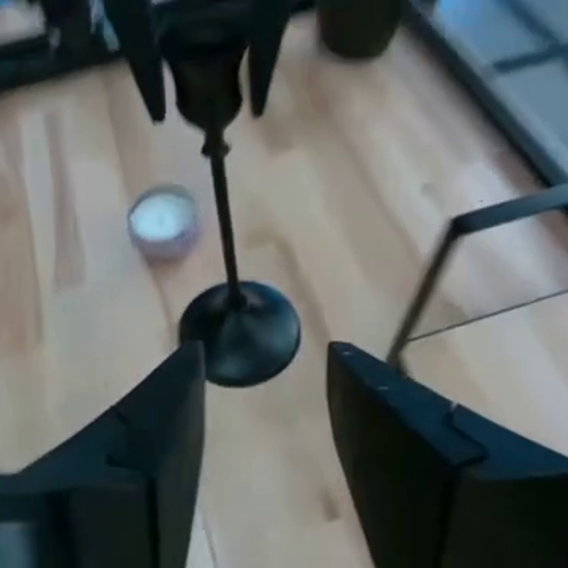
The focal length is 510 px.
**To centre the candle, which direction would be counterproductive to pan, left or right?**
Right.

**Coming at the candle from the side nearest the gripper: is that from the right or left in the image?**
Right.

